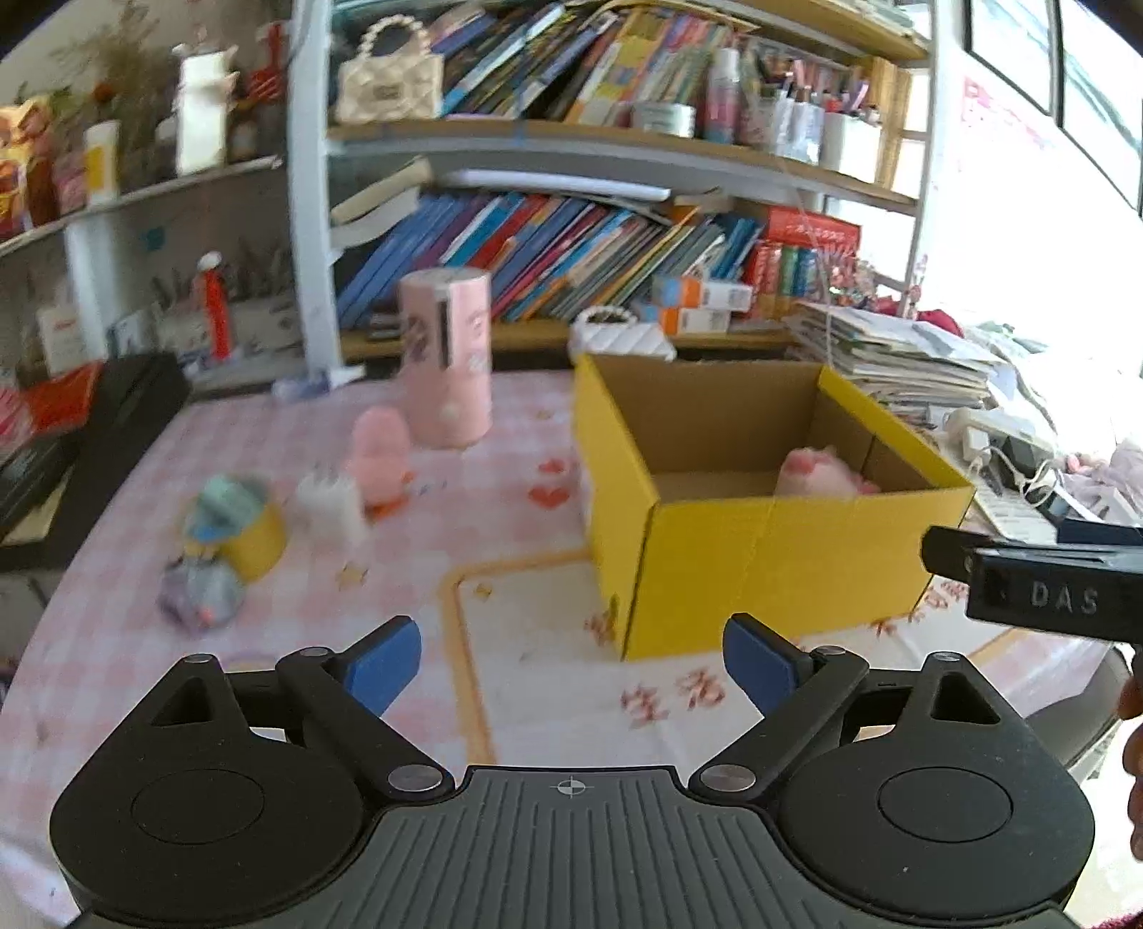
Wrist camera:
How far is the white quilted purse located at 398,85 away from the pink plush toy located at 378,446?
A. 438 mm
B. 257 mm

A.

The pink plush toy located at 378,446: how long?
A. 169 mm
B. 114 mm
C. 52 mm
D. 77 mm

D.

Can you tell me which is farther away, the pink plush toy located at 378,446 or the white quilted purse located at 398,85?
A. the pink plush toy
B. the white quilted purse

B.

